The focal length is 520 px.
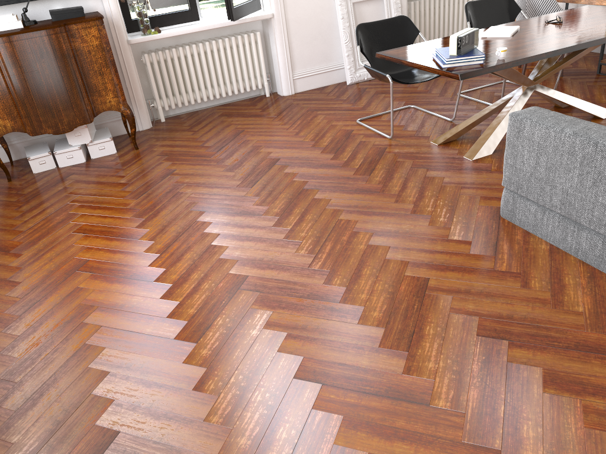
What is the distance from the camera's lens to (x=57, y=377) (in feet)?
7.95

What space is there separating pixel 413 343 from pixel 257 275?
100 centimetres

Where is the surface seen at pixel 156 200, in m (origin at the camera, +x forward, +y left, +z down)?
(3.99, 1.11, -0.29)

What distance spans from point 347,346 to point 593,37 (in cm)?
294

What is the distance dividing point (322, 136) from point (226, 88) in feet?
5.82

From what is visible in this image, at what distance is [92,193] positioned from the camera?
4270mm

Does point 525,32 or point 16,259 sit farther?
point 525,32

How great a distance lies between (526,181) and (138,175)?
122 inches

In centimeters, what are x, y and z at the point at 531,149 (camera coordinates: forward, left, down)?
(281, -122, -48)

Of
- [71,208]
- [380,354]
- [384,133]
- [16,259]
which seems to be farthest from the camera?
[384,133]

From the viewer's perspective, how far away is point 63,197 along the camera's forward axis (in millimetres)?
4257

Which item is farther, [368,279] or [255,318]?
[368,279]

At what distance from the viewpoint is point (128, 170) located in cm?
461

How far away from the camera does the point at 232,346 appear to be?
2470 mm

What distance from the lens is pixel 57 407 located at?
2263 mm

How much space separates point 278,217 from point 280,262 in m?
0.57

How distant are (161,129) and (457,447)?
4.63 metres

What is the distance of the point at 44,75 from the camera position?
4.41 meters

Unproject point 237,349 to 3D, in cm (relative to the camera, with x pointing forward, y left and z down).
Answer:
(245, 31, 52)

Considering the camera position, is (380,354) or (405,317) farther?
(405,317)

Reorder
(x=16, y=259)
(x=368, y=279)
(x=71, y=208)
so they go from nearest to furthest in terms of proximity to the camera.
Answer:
(x=368, y=279)
(x=16, y=259)
(x=71, y=208)

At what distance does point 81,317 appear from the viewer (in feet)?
9.21

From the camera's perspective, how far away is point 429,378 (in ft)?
7.08
